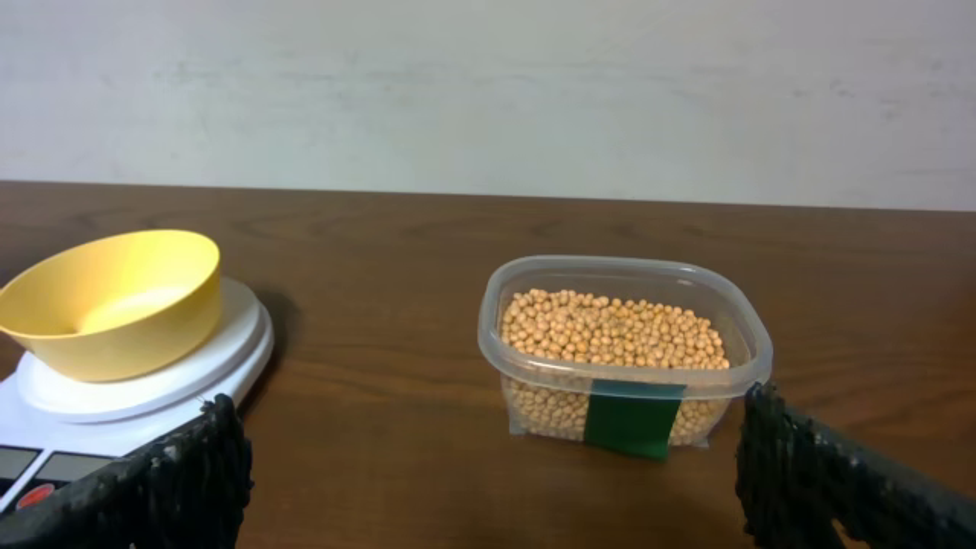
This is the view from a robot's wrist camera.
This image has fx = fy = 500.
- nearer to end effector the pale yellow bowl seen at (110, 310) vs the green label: the green label
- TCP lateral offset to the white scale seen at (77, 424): 0.237m left
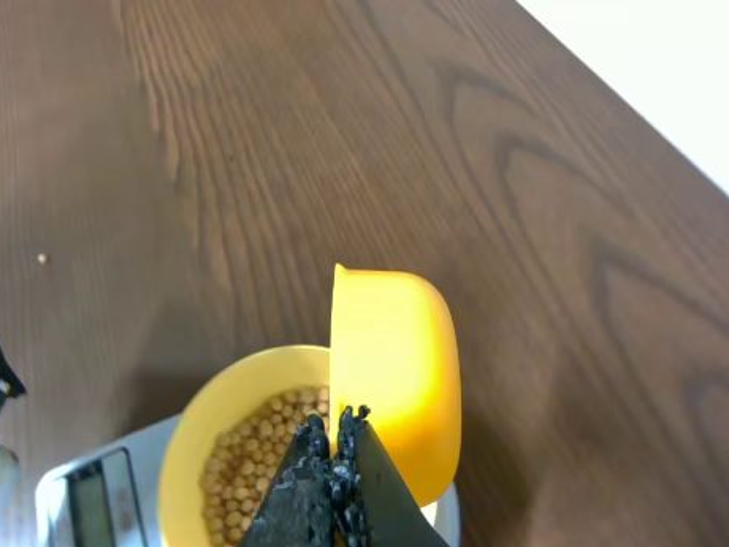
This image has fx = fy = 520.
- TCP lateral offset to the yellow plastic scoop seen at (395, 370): 0.016m right
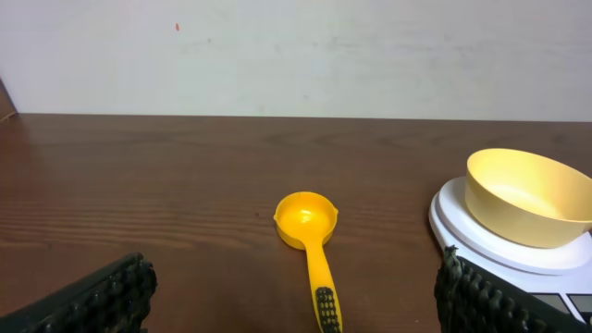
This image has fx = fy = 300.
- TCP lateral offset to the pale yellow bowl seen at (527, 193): 0.253m right
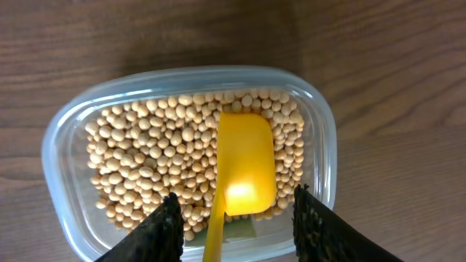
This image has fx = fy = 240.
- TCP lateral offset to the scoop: 0.008m right
